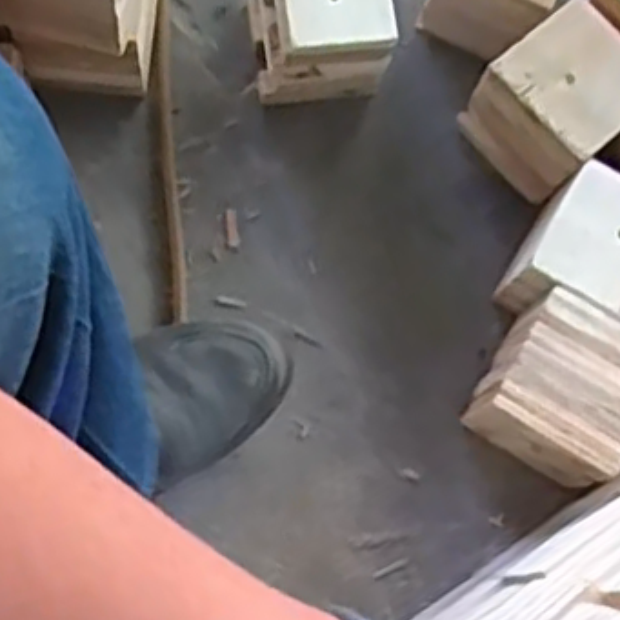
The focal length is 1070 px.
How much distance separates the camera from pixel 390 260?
81.6 cm

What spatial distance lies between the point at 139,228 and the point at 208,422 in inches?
6.71

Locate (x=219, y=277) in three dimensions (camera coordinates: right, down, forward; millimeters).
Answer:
(-68, -24, 797)

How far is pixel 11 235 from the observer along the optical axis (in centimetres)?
29.1

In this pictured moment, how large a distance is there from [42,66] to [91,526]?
58.4 centimetres

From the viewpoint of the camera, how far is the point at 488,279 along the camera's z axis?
32.15 inches

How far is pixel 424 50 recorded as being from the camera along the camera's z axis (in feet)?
2.895

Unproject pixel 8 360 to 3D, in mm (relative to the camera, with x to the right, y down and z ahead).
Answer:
(-90, 15, 314)

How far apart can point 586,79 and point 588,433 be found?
250mm

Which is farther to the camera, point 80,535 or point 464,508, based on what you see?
point 464,508

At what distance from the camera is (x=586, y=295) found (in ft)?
2.370

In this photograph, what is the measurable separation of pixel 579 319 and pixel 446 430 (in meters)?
0.130

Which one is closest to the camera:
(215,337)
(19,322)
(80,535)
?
(80,535)

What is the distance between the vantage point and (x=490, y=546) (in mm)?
769

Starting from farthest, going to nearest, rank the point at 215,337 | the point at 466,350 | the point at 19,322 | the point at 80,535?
the point at 466,350 > the point at 215,337 > the point at 19,322 > the point at 80,535

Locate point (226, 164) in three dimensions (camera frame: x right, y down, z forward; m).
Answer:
(-0.065, -0.113, 0.830)

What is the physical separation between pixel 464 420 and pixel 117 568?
0.533 metres

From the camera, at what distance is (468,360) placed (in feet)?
2.639

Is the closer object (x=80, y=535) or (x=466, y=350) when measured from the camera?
(x=80, y=535)

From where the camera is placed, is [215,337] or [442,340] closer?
[215,337]

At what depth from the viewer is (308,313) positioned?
2.630 feet

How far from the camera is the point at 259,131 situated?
83.8 cm

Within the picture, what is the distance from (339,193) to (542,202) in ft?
0.500
